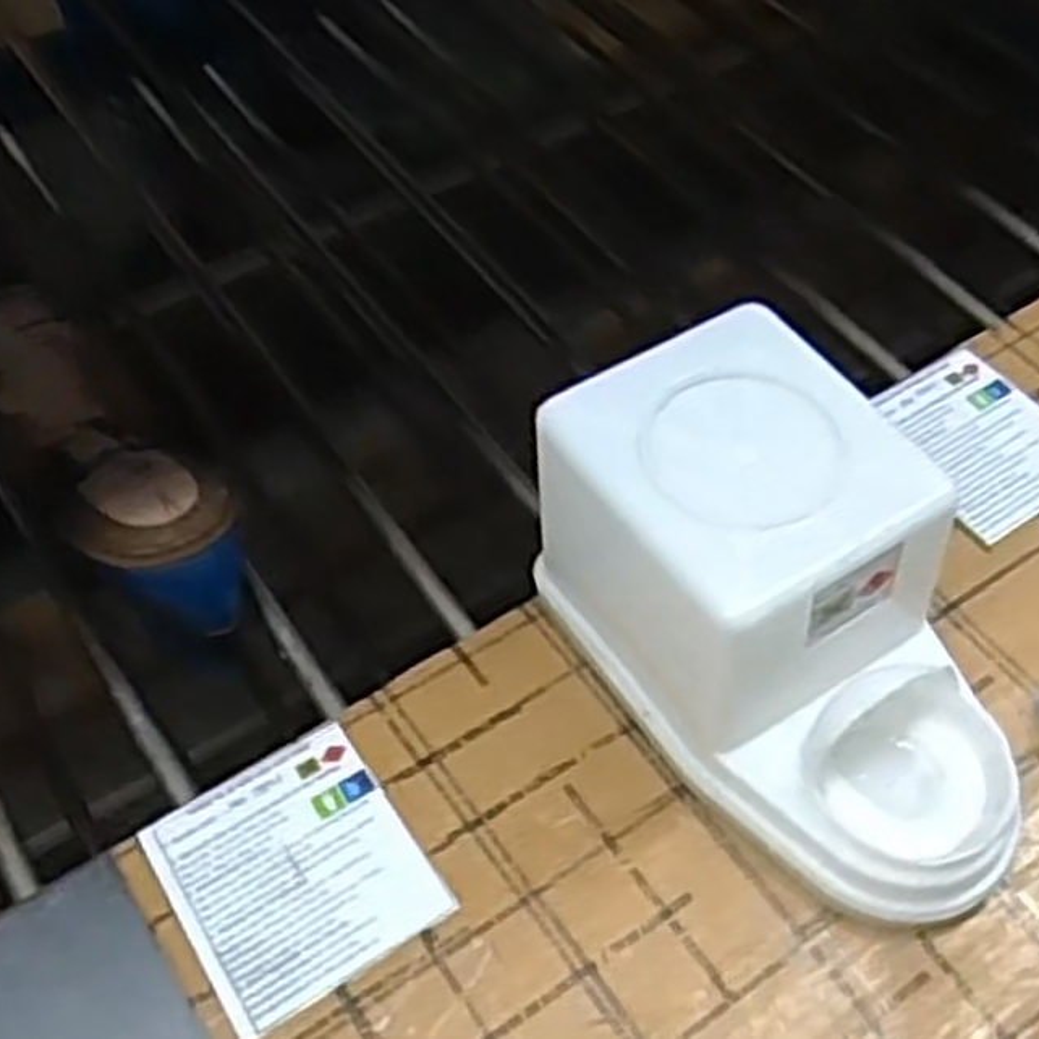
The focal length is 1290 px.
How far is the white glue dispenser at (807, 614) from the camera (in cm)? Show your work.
Edge pixels: (581, 380), (997, 887)
Real span ~ 21.6 cm
Apparent span = sqrt((997 - 581)**2 + (887 - 380)**2) = 656 px
Distance = focal length * real span / apparent span = 1290 * 21.6 / 656 = 42.5 cm
